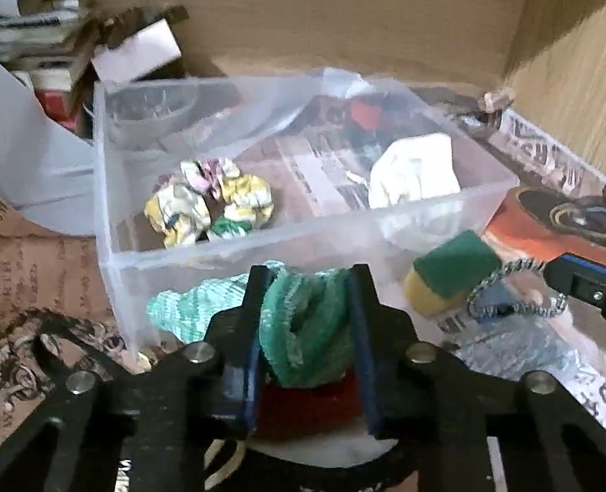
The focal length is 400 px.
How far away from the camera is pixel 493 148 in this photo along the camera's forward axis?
16.57 inches

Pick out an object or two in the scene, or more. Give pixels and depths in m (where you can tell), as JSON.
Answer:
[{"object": "white cloth", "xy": [415, 171], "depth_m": 0.268}, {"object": "scrunchie", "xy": [209, 200]}, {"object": "green cloth", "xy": [309, 326], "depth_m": 0.106}, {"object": "clear bin", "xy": [312, 219]}]

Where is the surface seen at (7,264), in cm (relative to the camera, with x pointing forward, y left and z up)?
(20.6, 19.2, -2.2)

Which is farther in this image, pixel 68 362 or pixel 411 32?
pixel 411 32

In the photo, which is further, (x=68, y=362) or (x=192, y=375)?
(x=68, y=362)

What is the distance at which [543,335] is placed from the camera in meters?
0.230

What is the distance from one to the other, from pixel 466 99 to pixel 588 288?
0.380 meters

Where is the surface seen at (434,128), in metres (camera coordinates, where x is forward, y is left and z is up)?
(0.298, -0.107, 0.093)

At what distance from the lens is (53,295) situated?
203 mm

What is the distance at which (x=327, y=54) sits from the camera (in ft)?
1.297

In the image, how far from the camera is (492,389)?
0.074 m

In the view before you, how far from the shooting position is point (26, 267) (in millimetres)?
210

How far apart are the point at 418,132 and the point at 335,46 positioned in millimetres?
154

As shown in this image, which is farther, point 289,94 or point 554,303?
point 289,94

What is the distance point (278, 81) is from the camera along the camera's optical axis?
0.285 meters

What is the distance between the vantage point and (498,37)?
0.424 m

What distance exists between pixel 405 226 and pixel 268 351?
0.448 ft

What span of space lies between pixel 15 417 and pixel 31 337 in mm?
50
